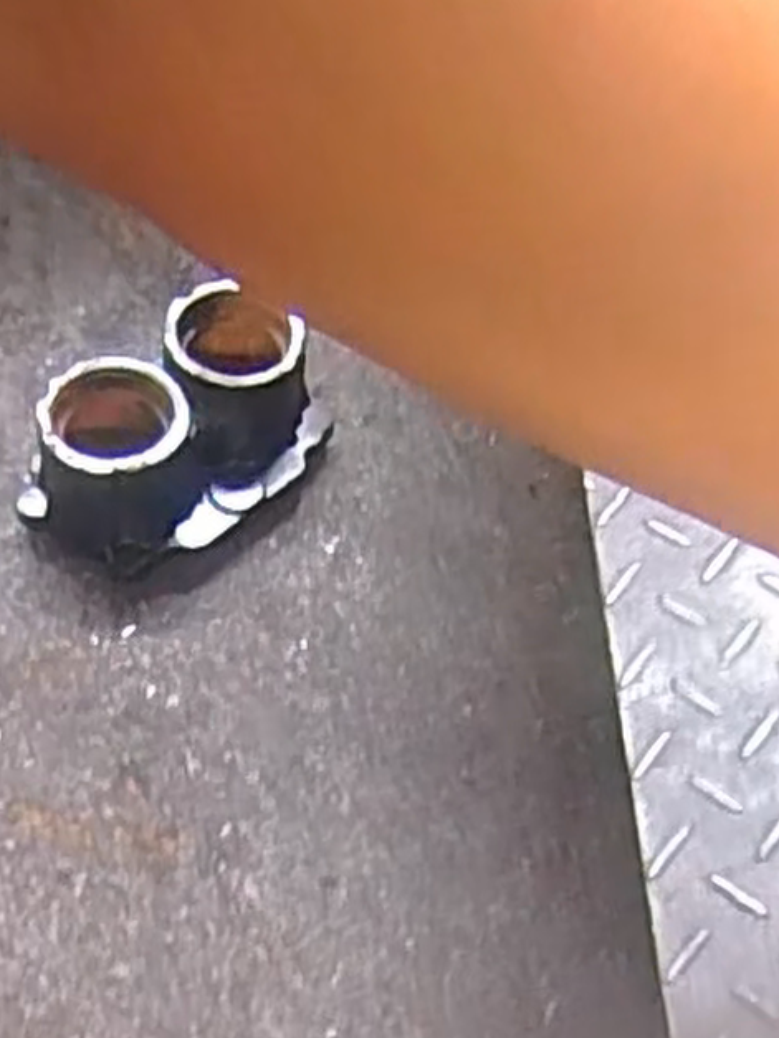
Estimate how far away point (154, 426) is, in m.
0.773
